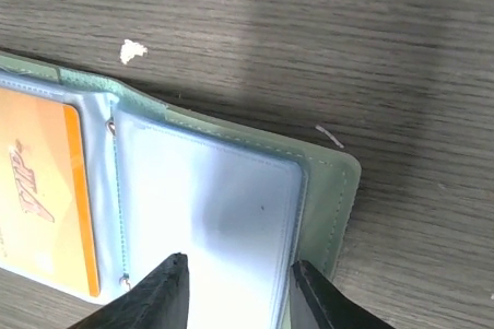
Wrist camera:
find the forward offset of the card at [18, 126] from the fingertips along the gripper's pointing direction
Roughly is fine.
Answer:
2 inches
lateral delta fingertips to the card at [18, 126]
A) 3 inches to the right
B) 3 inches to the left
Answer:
B) 3 inches to the left
